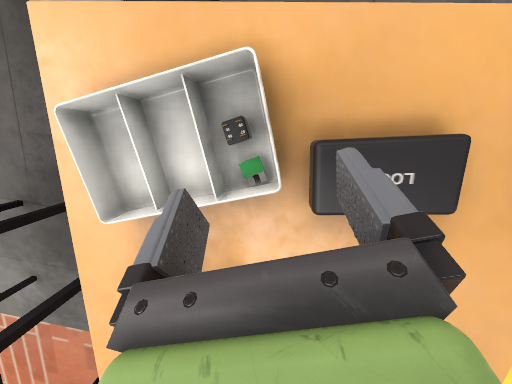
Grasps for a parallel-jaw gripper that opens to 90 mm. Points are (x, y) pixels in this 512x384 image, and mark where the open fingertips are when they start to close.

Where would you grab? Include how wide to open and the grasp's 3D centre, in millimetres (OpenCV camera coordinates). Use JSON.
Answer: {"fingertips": [[220, 137], [258, 125]], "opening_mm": 50, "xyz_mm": [-21, -76, 258]}

